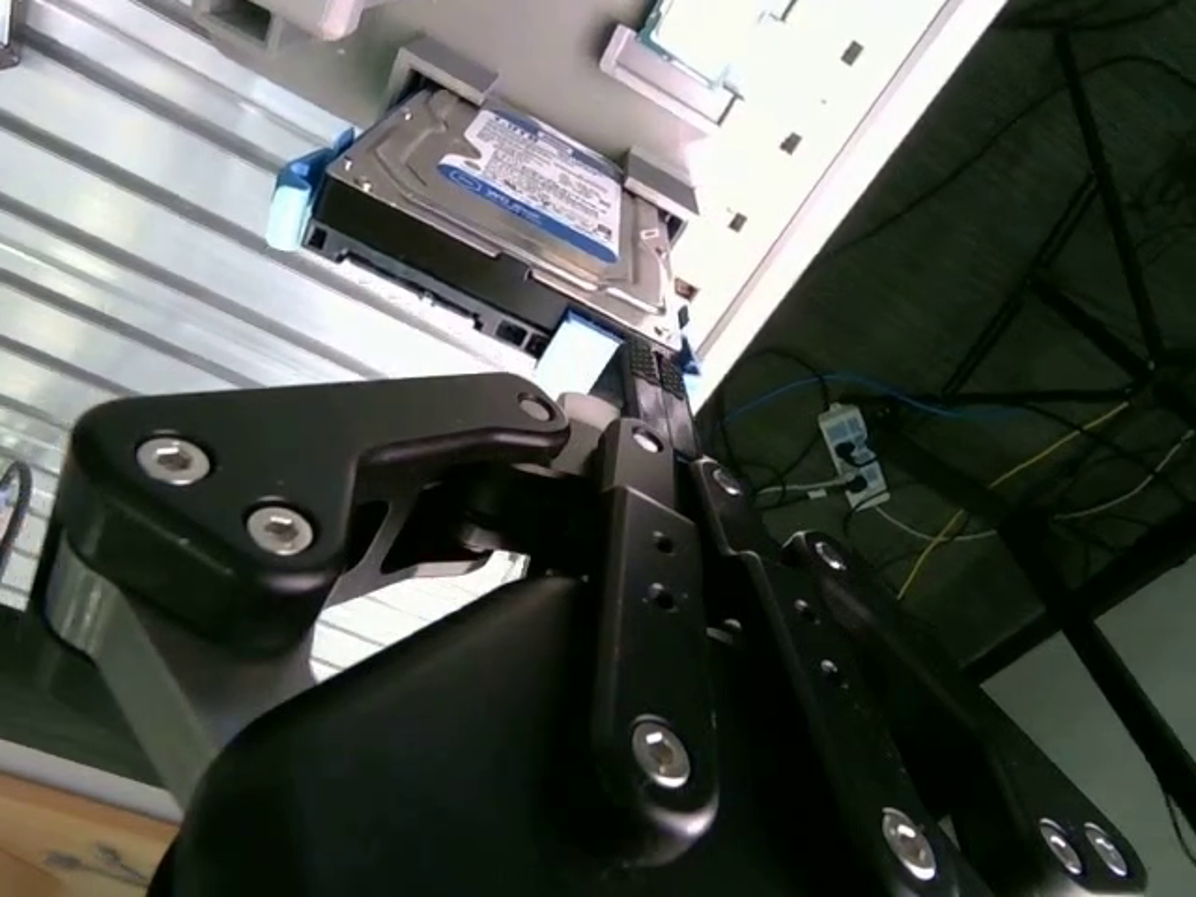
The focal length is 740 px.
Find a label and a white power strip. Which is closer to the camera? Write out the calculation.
Label: at (533, 172), depth ≈ 24.7 cm
White power strip: at (841, 425), depth ≈ 135.3 cm
Depths: 24.7 < 135.3
Closer: label
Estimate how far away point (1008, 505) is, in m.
1.397
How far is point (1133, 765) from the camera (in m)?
1.340
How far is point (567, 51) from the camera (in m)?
0.292
